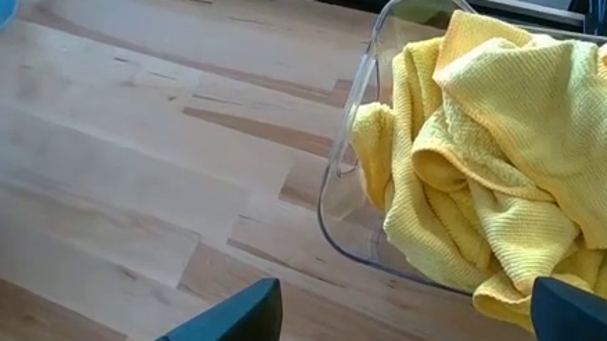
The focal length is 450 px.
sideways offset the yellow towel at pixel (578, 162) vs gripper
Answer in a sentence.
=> The lateral shift required before the jaws line up with the yellow towel at pixel (578, 162) is 8.9 centimeters to the right.
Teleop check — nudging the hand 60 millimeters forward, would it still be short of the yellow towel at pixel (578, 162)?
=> yes
